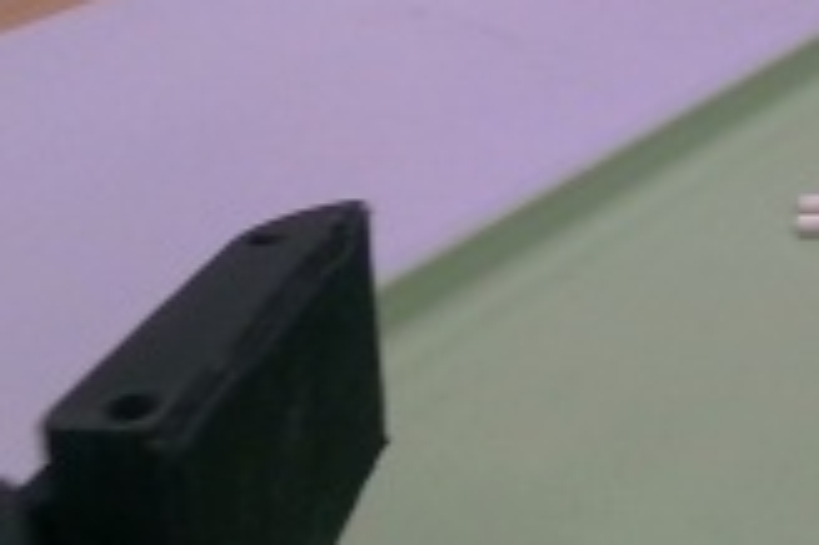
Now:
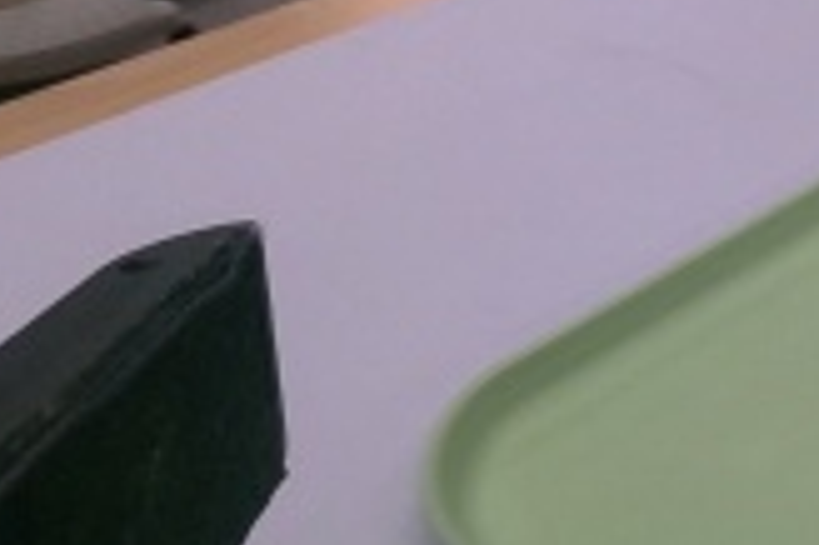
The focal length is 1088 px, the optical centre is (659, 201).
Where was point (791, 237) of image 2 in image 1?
[594, 210]
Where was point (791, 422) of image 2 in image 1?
[582, 415]
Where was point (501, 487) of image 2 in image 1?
hidden
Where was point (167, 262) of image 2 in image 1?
on the gripper
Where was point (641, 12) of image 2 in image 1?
out of view
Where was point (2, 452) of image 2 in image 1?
on the gripper
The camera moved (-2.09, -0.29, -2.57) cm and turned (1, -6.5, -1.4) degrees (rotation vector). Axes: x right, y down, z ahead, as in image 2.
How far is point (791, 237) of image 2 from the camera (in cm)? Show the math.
In image 1: (594, 210)
Lens distortion: small
Without the rotation = (594, 210) rotated by (-1, 6.5, 1.4) degrees = (717, 229)
Parallax in x = 717 - 791 = -74 px
Pixels from centre = 717 - 659 = 58 px
Depth = (focal length × move right - pixels from centre × move ahead) / parallax = (1088 × (-2.09) - 58 × (-2.57)) / (-74) = (-2273.92 - (-149.06)) / (-74) = -2124.86 / (-74) = 28.7 cm
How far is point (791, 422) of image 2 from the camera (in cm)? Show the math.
In image 1: (582, 415)
Lens distortion: small
Without the rotation = (582, 415) rotated by (-1, 6.5, 1.4) degrees = (700, 434)
Parallax in x = 700 - 791 = -91 px
Pixels from centre = 700 - 659 = 41 px
Depth = (focal length × move right - pixels from centre × move ahead) / parallax = (1088 × (-2.09) - 41 × (-2.57)) / (-91) = (-2273.92 - (-105.37)) / (-91) = -2168.55 / (-91) = 23.8 cm
